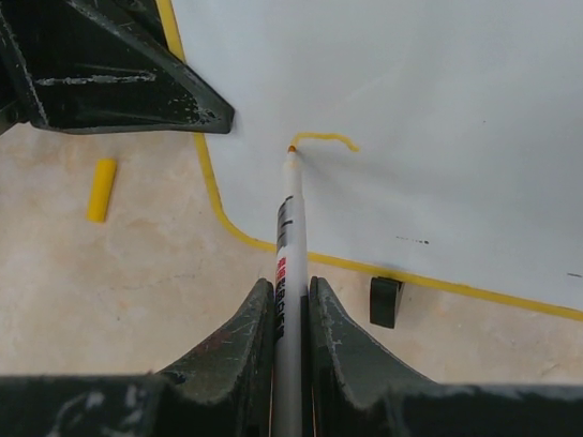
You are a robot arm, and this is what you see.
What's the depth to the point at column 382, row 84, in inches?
Around 6.6 in
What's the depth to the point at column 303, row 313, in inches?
Around 5.0 in
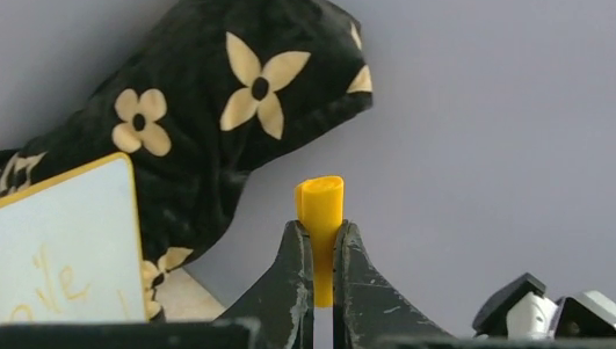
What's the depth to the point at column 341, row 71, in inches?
Around 29.3 in
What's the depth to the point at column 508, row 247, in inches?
Around 31.9 in
